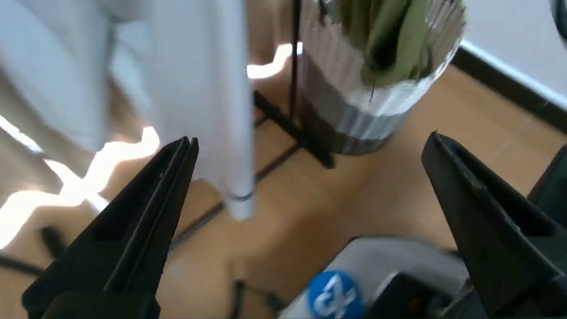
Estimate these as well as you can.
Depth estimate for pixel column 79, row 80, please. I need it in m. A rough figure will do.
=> 0.52m
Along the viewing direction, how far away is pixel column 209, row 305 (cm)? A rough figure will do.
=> 79cm
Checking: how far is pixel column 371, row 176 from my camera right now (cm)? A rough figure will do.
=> 99cm
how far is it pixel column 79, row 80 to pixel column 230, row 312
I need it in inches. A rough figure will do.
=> 24in
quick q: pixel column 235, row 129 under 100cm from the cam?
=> yes
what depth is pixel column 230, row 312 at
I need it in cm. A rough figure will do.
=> 78cm
